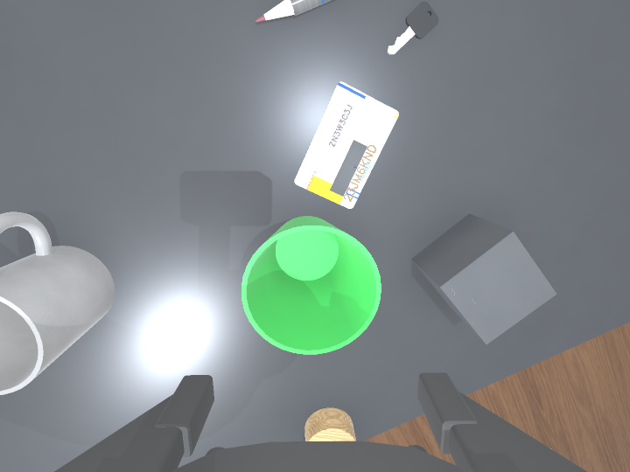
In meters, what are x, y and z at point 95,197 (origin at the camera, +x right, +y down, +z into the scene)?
(-0.175, -0.031, 0.273)

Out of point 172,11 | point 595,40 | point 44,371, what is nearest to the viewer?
point 172,11

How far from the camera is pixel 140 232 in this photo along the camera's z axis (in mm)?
282

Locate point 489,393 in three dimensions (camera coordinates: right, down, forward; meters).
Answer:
(0.733, 0.663, 1.435)

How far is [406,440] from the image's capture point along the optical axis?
4.831ft

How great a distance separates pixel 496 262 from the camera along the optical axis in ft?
0.785

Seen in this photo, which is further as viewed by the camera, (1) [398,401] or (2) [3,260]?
(1) [398,401]

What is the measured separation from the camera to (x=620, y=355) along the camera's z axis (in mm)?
1422

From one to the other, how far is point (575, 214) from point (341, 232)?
236 millimetres

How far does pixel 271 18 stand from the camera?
0.242 meters

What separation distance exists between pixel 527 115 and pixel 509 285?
0.140 m

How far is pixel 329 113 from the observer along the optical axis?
0.872 ft

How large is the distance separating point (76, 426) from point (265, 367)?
191mm

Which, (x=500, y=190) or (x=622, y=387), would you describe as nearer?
(x=500, y=190)

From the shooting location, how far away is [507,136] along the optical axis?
10.99 inches

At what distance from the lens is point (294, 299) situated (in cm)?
26.7

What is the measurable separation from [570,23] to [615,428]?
198.8 centimetres
